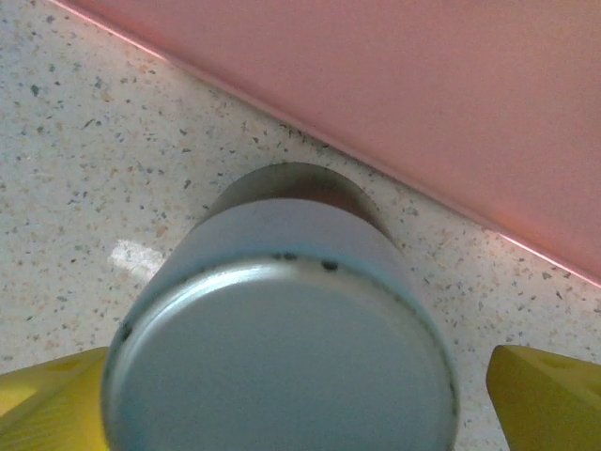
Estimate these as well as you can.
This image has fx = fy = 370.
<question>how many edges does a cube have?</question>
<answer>a cube has twelve edges.</answer>
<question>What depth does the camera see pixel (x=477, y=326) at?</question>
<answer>7 in</answer>
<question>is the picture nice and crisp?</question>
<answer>not really, it looks a bit soft and grainy.</answer>
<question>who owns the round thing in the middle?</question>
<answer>can't tell from a photo</answer>
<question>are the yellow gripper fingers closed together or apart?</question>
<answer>they're apart, one on each side of the view.</answer>
